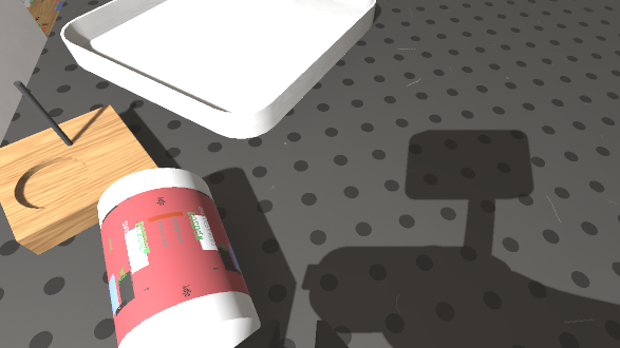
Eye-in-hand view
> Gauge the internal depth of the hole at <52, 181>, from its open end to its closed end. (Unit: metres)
0.005
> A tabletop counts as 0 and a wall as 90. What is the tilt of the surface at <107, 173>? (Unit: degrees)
0
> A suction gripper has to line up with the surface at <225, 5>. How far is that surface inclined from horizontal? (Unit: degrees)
0
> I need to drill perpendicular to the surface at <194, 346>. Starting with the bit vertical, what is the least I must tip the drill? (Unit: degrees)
35
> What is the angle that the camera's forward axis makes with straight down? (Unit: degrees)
39
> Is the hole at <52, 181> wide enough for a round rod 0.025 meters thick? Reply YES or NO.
YES
